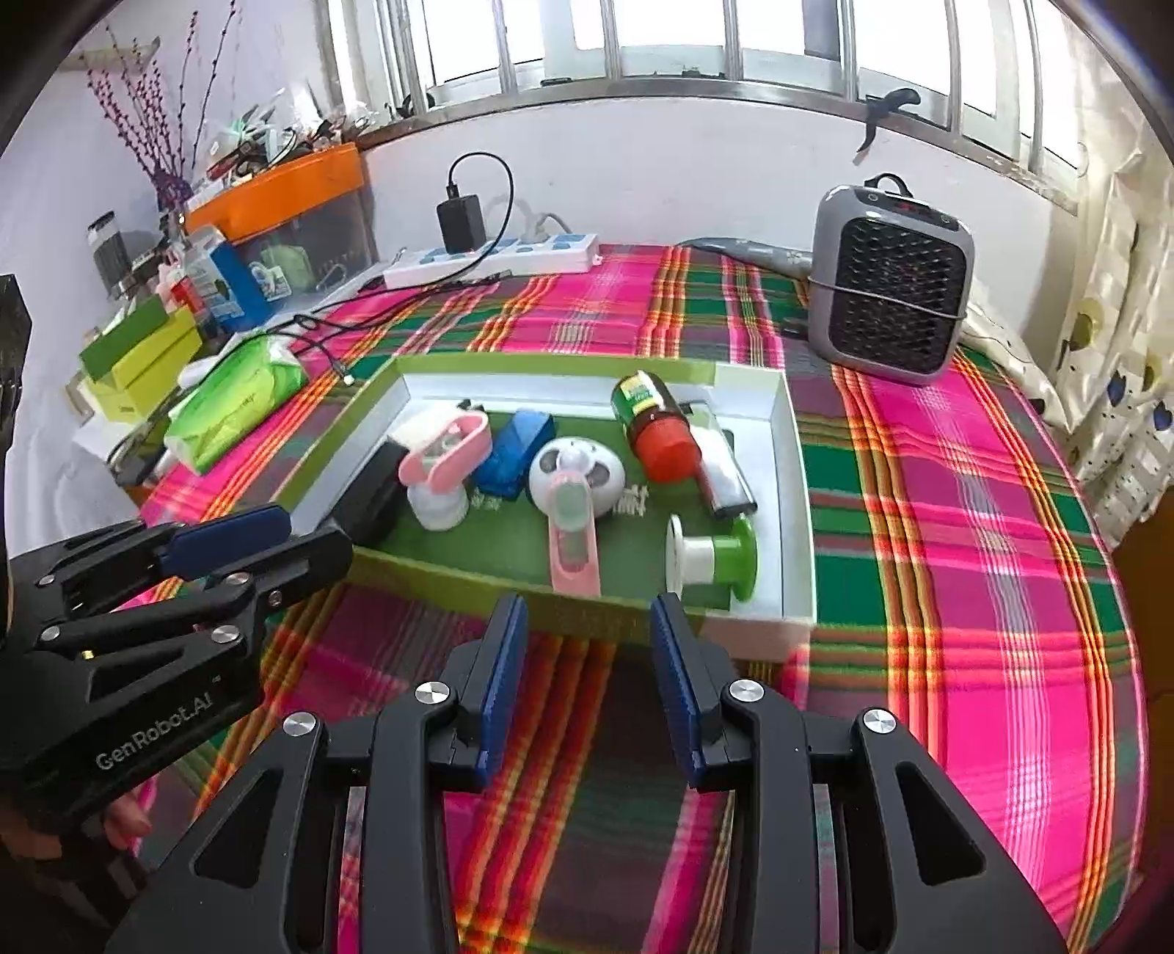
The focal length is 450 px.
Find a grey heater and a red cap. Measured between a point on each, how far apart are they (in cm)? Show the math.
Grey heater: pixel (894, 263), depth: about 20.8 cm
Red cap: pixel (666, 448), depth: about 19.9 cm
Gap in the image plane: about 20.3 cm
Depth gap = 20.8 - 19.9 = 0.9 cm
Distance = sqrt(gap in the image plane^2 + depth gap^2) = sqrt(20.3^2 + 0.9^2) = 20.3 cm
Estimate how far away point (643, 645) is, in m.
0.164
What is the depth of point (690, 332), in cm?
30.9
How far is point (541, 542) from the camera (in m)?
0.201
